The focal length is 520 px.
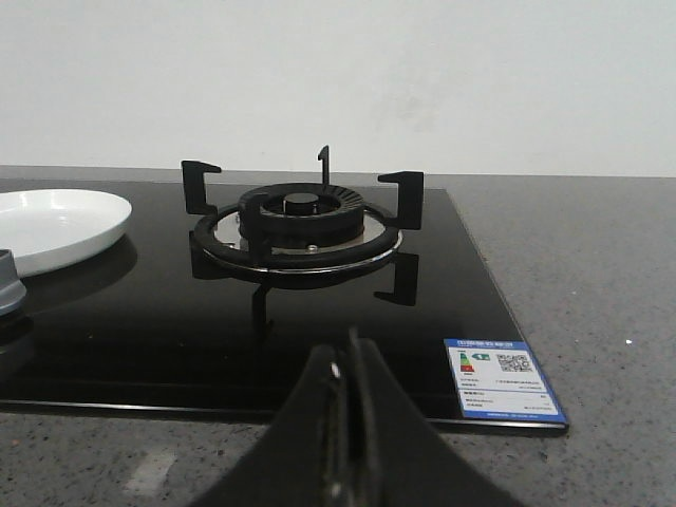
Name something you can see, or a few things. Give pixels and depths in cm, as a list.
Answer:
- blue label (502, 378): 26.7 cm

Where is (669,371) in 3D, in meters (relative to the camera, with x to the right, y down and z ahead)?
(0.184, 0.071, 0.288)

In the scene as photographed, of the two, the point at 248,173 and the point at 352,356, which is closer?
the point at 352,356

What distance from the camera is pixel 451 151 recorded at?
0.714 meters

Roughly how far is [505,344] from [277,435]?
0.249 m

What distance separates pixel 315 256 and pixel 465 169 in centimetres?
40.2

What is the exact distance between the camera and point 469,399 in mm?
252

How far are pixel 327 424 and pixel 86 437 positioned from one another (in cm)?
19.8

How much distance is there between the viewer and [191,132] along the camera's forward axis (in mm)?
720

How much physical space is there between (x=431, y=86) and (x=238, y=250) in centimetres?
39.7

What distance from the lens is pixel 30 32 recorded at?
2.226 feet

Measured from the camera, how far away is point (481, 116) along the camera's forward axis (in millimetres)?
693

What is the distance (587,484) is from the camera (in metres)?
0.213

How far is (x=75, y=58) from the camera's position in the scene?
2.261 feet

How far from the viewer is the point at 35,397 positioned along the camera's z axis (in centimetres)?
25.5

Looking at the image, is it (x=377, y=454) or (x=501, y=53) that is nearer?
(x=377, y=454)

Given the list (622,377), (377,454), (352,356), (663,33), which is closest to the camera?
(377,454)

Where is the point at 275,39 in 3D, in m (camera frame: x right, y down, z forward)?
(-0.076, -0.257, 0.667)
